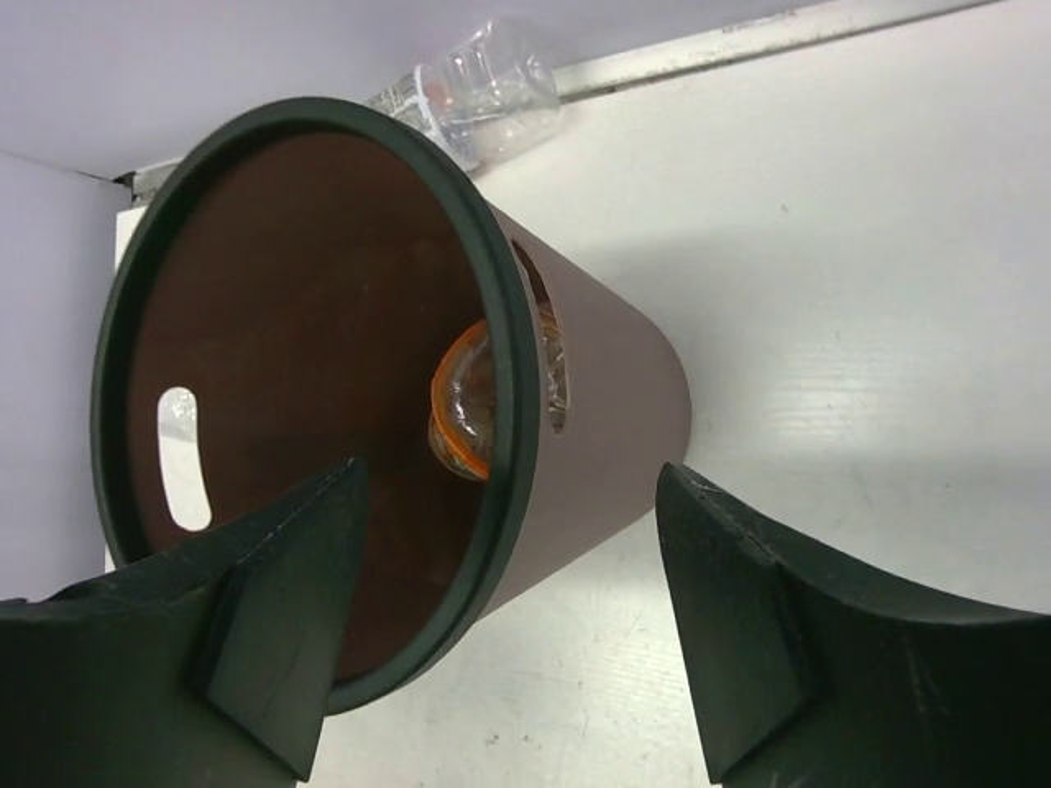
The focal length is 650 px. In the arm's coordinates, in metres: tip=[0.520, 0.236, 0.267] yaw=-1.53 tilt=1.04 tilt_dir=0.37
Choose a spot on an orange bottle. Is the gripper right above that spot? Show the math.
Orange bottle: pixel (465, 403)
Where the gripper would land: (541, 471)
Offset right in the image ≈ -0.051 m
Offset up in the image ≈ 0.022 m
Image right, in the arm's axes = (cos(yaw), sin(yaw)) = (cos(-1.53), sin(-1.53)) = (0.041, -0.999)
Image up, in the arm's axes = (-sin(yaw), cos(yaw)) = (0.999, 0.041)
Move = offset right × image right + offset up × image up = -0.051 × (0.041, -0.999) + 0.022 × (0.999, 0.041) = (0.020, 0.052) m
Target = tip + move = (0.520, 0.236) + (0.020, 0.052) = (0.540, 0.288) m
Distance to move = √(0.020² + 0.052²) = 0.056 m
Lined up (within 0.02 m)? 0.056 ≥ 0.02, so no
